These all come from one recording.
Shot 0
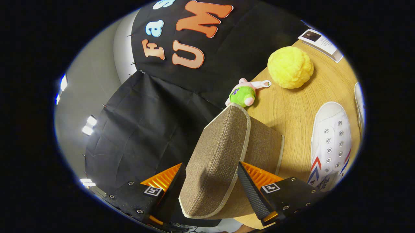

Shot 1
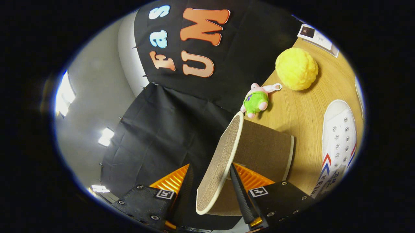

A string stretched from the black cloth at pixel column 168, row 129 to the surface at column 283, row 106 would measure 39.2 in.
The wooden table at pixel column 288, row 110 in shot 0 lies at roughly 9.5 in from the camera.
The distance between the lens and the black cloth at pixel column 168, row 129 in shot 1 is 40.2 in.
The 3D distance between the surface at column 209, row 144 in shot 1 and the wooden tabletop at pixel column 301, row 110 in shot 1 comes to 34.4 in.
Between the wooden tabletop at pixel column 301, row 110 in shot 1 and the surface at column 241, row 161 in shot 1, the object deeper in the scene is the wooden tabletop at pixel column 301, row 110 in shot 1.
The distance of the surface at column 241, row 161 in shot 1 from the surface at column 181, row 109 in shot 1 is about 42.6 in.
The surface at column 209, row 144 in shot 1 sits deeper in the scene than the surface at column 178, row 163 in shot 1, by 5.1 in.
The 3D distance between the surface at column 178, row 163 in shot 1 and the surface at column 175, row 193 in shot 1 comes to 36.4 in.
